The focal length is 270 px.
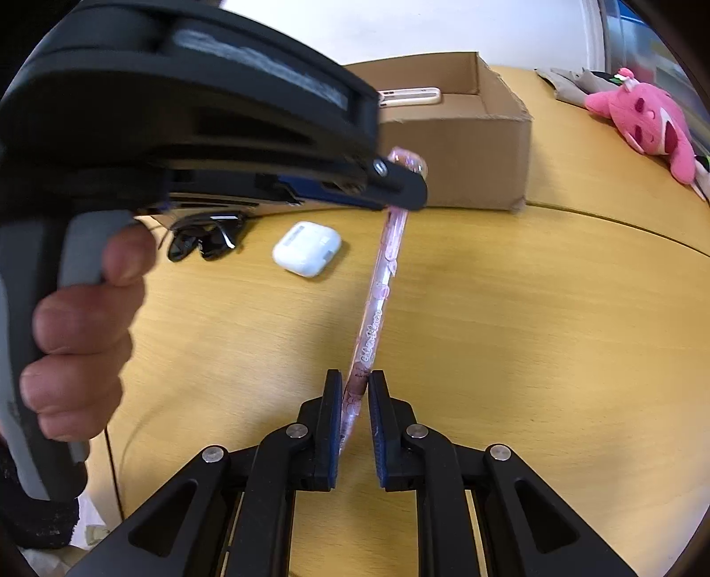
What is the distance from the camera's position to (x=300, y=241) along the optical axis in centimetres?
21.0

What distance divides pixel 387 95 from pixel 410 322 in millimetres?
463

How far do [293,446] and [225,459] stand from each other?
21 mm

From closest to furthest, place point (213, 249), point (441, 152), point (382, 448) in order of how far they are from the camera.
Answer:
point (382, 448)
point (441, 152)
point (213, 249)

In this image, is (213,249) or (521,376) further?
(213,249)

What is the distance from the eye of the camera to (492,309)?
0.511 ft

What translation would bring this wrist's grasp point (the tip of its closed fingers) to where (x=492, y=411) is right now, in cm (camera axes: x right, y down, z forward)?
(7.8, 2.3, 0.1)

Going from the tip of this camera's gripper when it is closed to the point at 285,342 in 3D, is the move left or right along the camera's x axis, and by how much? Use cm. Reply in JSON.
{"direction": "left", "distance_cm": 4.7}

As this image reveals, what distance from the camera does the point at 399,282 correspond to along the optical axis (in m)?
0.188

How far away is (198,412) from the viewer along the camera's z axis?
0.591 ft

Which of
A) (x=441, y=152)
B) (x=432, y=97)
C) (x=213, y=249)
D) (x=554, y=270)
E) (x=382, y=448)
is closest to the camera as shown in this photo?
(x=382, y=448)

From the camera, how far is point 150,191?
0.200ft

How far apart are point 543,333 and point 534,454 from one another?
0.073 m

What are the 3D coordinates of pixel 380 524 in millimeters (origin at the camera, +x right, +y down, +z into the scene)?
(17, 126, 120)

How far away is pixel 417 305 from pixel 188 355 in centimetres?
19.9

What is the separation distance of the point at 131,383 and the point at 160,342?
0.068 m

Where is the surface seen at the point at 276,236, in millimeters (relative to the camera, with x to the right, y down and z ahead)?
(-73, -68, 253)

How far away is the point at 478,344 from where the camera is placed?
150 mm

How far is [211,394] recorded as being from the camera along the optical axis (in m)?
0.183

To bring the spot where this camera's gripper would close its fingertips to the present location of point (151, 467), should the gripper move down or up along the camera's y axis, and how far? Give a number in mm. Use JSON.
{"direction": "down", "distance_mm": 111}

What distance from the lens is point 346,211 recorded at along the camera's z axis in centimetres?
24.2

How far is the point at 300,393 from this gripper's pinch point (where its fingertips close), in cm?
5.4

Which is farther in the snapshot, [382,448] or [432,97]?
[432,97]

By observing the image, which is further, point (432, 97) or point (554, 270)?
point (432, 97)

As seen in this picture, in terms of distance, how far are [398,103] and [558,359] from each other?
1.423 feet

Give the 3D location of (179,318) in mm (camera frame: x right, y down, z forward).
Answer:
(-178, 13, 241)

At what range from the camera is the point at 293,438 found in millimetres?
75
